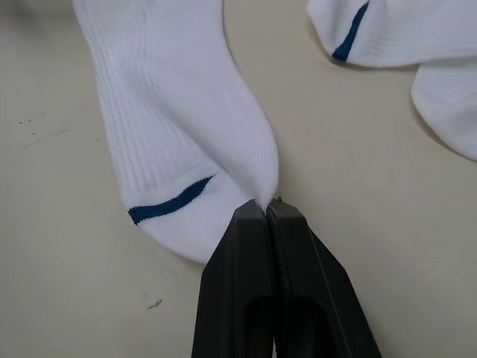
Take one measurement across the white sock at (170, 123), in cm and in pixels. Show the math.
Actual size ≈ 7.2 cm
Endpoints: (108, 139), (256, 102)
Size in pixels = √((256 - 108)² + (139 - 102)²) = 153 px
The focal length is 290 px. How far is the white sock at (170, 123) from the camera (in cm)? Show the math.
Depth = focal length · actual size / size in pixels = 290 · 7.2 / 153 = 13.6 cm
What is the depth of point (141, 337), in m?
0.100
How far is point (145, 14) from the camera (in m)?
0.176
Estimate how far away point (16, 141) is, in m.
0.143
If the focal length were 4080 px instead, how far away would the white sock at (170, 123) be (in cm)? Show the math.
Depth = focal length · actual size / size in pixels = 4080 · 7.2 / 153 = 192.0 cm
